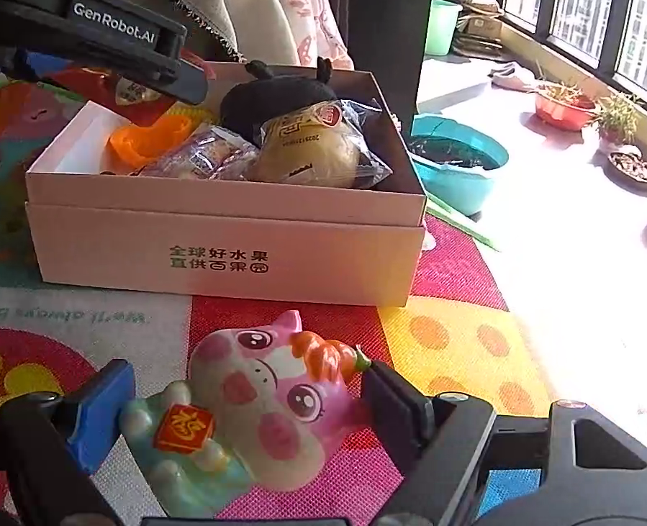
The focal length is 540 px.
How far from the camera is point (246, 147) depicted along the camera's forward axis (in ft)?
1.082

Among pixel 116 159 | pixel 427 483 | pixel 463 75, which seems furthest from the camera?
pixel 463 75

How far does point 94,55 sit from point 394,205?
15.1cm

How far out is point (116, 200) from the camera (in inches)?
9.53

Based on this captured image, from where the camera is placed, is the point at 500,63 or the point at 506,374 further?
the point at 500,63

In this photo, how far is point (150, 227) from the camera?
25.0 centimetres

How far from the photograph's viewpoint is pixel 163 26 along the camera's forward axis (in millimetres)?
174

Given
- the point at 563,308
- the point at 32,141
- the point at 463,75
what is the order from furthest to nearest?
the point at 463,75, the point at 32,141, the point at 563,308

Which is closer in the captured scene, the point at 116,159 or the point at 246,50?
the point at 116,159

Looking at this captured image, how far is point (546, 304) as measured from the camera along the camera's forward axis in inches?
12.92

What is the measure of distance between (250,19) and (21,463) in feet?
1.604

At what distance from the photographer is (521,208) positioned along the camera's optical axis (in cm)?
155.3

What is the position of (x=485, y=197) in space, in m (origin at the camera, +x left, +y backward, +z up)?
(-0.440, -1.399, 0.172)

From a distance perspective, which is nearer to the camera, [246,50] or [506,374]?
[506,374]

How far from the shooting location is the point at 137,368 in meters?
0.233

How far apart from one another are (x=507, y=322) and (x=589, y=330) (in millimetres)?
73

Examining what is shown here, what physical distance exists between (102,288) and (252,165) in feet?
0.381

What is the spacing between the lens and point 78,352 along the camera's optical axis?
0.766 feet

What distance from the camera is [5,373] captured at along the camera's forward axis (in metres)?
0.215

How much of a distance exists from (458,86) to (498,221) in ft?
4.009

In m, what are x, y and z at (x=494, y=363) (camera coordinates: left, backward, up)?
(-0.092, -0.273, -0.053)

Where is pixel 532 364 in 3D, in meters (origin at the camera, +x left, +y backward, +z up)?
(-0.118, -0.281, -0.056)

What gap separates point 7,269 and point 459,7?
3.204m
